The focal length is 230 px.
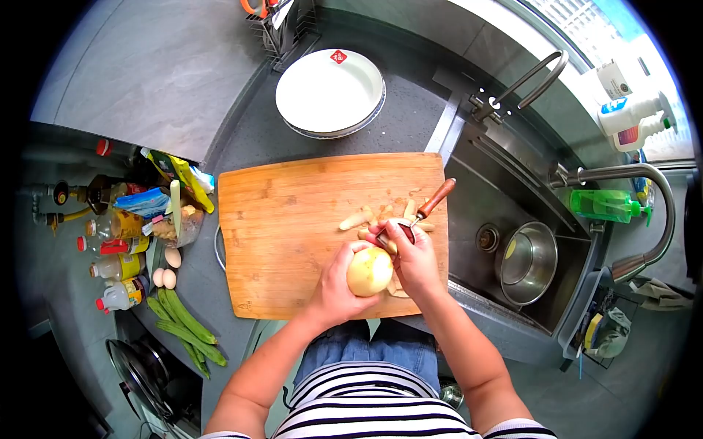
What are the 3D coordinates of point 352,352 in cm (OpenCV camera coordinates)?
(-1.7, 29.8, 47.8)

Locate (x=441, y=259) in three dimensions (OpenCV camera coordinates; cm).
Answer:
(16.2, 6.3, 42.6)

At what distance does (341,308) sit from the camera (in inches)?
12.04

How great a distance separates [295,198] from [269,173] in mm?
77

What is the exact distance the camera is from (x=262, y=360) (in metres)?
0.273

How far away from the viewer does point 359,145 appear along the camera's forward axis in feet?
1.417

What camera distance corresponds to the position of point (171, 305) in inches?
16.60

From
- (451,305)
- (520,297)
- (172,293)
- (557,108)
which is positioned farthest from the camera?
(520,297)

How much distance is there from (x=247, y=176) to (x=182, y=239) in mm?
198

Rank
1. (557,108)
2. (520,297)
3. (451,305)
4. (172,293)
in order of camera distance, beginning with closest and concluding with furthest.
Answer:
(451,305) < (557,108) < (172,293) < (520,297)

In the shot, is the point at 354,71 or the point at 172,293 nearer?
the point at 354,71

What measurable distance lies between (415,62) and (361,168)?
0.307 meters

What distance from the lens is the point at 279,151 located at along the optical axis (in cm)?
43.1

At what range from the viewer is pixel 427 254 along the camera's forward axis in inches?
12.09

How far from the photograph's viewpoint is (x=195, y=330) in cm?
42.5

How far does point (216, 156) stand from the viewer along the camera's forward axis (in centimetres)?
41.7

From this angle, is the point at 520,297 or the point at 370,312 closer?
the point at 370,312

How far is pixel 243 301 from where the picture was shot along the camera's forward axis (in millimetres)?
435

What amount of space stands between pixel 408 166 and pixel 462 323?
29.6 centimetres

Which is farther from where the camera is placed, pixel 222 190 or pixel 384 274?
pixel 222 190

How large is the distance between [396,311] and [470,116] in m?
0.474

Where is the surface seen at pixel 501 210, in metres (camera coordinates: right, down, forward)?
(0.483, -0.057, 0.657)

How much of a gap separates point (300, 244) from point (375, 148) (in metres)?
0.241
